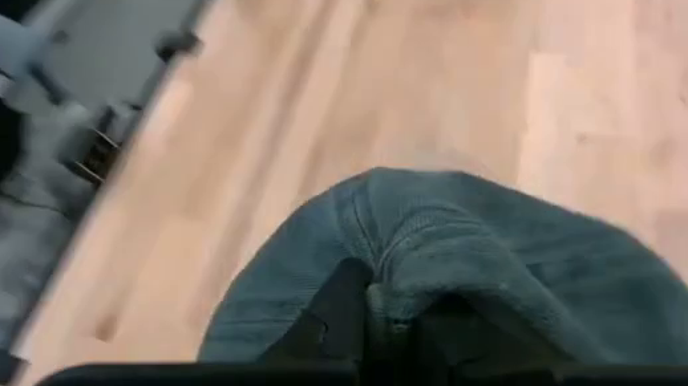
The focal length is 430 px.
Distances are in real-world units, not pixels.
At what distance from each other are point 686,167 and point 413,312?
1.375ft

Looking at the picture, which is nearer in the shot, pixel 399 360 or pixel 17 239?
pixel 399 360

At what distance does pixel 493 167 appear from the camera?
16.29 inches

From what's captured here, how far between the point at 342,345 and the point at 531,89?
453 mm

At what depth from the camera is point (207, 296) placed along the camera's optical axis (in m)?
0.398

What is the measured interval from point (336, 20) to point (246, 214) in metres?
0.288

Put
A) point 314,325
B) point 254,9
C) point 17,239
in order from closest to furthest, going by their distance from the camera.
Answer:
point 314,325 → point 254,9 → point 17,239

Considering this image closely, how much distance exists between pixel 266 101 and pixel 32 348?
13.88 inches

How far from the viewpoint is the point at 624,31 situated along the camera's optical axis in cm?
46.7

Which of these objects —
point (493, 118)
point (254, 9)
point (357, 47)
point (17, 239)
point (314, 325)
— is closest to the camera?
point (314, 325)

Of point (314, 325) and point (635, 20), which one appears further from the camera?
point (635, 20)

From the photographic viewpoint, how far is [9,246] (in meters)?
0.704

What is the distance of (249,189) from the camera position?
0.451 meters

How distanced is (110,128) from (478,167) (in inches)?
16.34

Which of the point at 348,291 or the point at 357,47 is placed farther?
the point at 357,47

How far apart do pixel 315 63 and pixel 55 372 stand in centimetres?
42.7

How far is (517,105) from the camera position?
1.458 ft

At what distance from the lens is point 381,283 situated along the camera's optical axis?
3.61 inches

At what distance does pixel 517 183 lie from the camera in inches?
15.79

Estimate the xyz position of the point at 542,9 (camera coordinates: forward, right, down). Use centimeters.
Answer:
(50.4, 22.9, -21.1)

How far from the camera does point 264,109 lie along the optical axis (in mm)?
504

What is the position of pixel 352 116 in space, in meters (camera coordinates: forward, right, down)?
(0.475, 0.009, -0.084)

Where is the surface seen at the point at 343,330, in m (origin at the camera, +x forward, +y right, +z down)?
(0.067, 0.000, 0.022)
